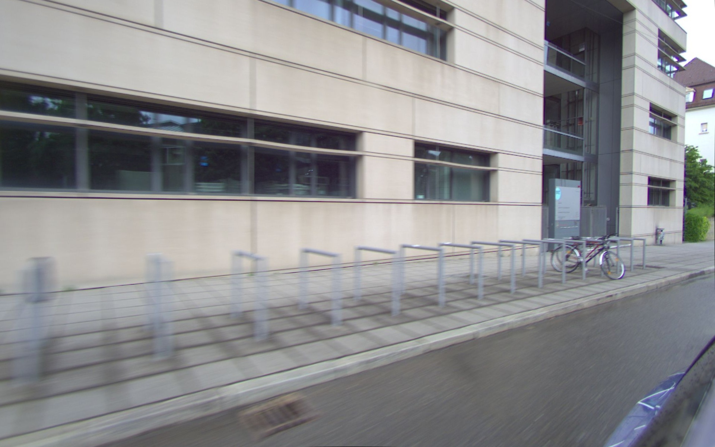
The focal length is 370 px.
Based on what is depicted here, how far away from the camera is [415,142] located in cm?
1137

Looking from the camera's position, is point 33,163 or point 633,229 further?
point 633,229

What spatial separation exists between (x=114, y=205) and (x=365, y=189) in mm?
5607

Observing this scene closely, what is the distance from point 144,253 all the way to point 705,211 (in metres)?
43.4

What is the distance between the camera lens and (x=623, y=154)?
2073cm

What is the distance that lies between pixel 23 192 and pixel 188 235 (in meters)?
2.55

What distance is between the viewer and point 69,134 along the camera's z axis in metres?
6.63

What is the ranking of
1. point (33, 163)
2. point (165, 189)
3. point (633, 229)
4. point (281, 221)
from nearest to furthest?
point (33, 163) < point (165, 189) < point (281, 221) < point (633, 229)

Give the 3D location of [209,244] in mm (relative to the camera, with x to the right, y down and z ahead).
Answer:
(-2924, 486, 7517)

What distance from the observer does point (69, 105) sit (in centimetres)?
659

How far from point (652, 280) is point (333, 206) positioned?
7701 mm

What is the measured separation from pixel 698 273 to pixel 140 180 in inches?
567

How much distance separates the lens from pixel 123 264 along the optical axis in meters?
6.66

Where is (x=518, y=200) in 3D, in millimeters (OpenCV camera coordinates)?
(6235, -684, 13875)

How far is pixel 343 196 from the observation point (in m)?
10.0

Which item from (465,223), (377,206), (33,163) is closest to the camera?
(33,163)

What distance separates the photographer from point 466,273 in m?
8.87

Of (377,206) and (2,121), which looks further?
(377,206)

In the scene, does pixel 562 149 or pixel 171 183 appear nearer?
pixel 171 183

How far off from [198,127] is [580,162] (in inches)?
976

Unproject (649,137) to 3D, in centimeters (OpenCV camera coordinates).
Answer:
(1707, -453, 2126)

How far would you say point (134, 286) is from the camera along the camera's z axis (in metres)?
6.52

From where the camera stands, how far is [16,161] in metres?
6.22
